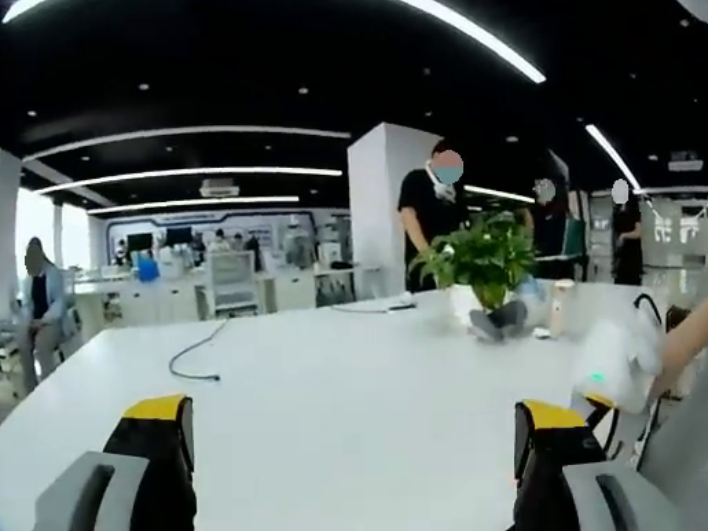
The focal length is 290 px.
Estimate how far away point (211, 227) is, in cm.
431.7
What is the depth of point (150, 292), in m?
2.068
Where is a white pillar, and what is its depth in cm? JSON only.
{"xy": [392, 150], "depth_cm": 328.1}
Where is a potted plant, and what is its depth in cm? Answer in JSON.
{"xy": [481, 262], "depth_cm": 71.7}
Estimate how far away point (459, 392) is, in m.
0.450
